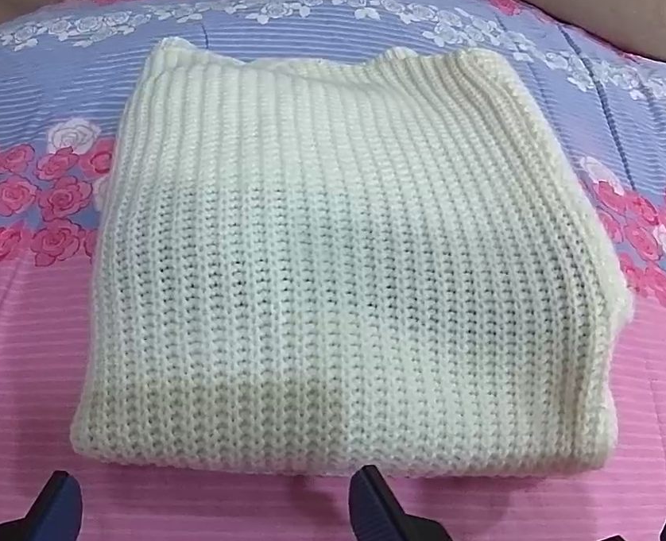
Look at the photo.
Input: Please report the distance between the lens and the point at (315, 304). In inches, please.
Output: approx. 6.7 inches
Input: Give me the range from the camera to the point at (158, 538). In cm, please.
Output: approx. 17.0 centimetres
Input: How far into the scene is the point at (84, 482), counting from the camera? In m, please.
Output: approx. 0.177 metres
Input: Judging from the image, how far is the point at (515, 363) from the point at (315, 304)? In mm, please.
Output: approx. 83 millimetres
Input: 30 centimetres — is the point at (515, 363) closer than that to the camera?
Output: yes
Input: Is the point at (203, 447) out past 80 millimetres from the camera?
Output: yes
